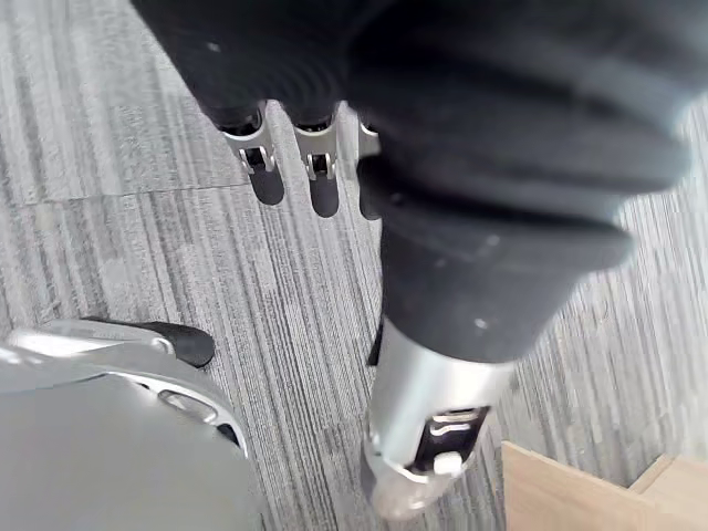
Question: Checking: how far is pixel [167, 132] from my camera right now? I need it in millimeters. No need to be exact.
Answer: 524

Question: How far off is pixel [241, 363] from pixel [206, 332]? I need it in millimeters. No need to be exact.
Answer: 77

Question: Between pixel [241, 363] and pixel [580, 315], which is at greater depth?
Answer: pixel [580, 315]

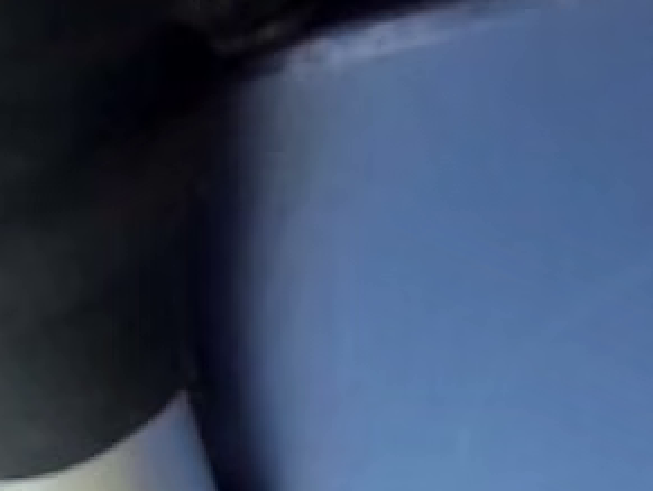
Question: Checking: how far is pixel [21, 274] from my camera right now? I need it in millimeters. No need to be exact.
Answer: 61

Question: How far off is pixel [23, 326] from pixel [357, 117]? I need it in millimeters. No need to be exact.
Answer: 41

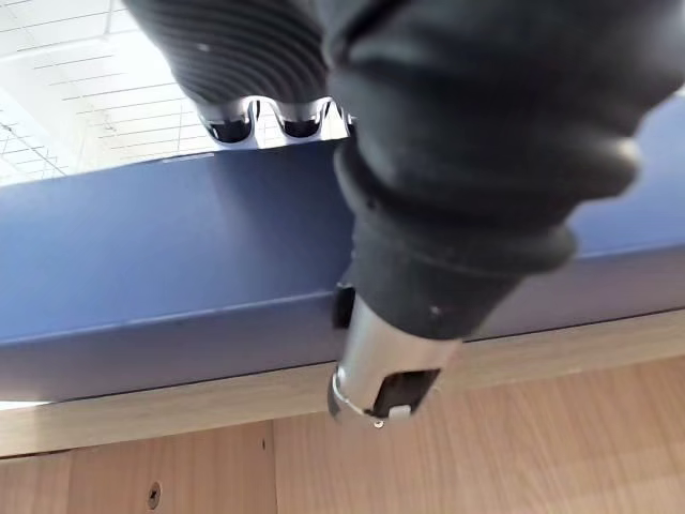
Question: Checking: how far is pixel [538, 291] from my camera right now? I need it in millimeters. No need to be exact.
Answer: 102

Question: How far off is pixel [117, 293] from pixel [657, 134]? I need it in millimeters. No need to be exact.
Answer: 170

